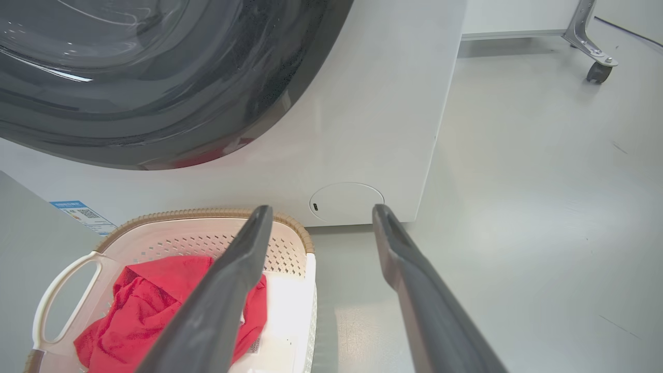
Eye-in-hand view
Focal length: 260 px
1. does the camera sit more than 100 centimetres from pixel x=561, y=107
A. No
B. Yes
A
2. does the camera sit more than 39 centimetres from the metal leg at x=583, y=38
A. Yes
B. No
A
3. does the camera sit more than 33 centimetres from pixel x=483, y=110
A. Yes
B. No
A
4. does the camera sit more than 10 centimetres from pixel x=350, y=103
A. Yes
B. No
A
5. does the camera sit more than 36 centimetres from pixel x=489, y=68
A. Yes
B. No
A
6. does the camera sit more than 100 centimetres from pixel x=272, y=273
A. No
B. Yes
A
